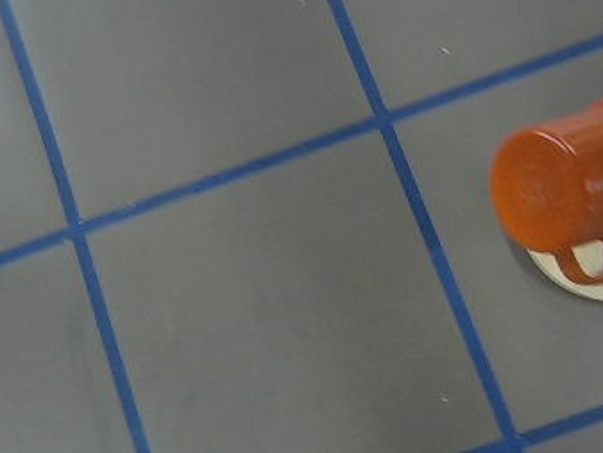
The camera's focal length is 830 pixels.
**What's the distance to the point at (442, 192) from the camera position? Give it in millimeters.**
I'd estimate 594 mm.

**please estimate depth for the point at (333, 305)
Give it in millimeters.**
It's 581 mm away.

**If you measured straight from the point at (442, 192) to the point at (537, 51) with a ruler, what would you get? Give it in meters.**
0.126 m

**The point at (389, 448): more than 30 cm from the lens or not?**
yes

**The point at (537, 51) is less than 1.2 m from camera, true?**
yes

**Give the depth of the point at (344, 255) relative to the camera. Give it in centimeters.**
Around 58.9 cm.

